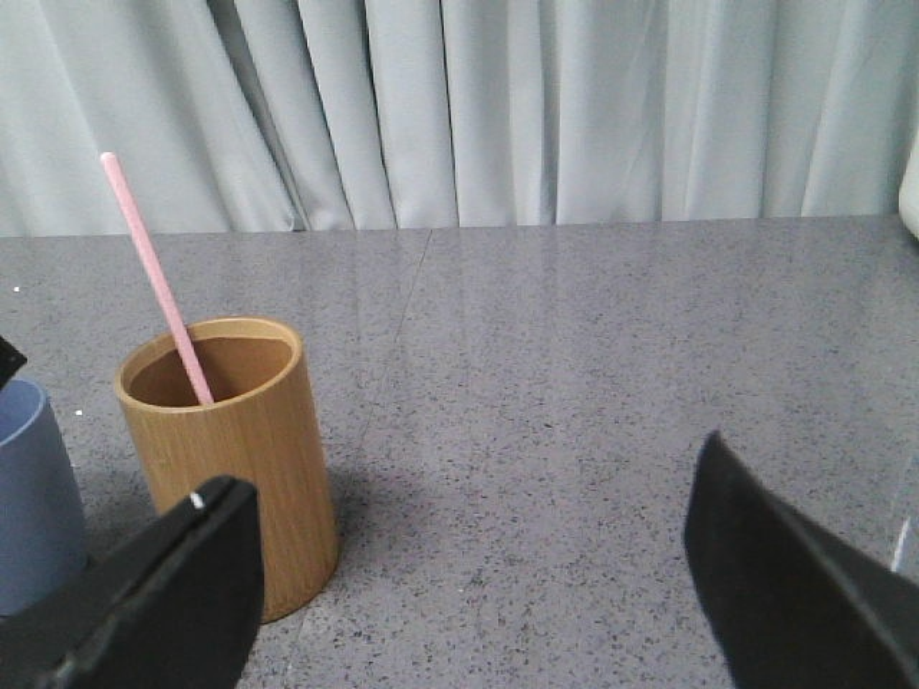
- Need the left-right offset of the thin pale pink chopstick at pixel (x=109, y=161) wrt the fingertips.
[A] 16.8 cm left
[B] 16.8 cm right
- A
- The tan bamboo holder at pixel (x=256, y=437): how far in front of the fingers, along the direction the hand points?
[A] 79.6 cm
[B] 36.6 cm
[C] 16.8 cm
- C
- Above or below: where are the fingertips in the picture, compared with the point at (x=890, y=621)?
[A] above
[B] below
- A
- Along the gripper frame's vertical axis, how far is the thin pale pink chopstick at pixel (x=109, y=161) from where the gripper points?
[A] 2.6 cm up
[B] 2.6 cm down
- A
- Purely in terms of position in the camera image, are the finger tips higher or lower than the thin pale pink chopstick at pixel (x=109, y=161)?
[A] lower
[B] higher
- A
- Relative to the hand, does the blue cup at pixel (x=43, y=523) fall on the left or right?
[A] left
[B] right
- A
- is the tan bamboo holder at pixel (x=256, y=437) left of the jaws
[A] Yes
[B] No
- A
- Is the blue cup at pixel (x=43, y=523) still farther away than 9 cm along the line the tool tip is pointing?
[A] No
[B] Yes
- B
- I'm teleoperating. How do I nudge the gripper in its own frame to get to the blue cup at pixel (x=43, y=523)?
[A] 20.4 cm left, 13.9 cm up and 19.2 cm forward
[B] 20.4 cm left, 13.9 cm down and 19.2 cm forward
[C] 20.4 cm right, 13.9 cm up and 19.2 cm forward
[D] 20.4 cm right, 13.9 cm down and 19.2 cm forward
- B
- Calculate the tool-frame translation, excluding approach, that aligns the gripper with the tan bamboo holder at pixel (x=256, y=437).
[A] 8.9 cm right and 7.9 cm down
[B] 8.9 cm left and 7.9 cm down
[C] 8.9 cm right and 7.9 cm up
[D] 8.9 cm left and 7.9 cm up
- B
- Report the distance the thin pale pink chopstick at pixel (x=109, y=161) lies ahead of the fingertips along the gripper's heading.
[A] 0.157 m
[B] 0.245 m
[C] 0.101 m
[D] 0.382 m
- B
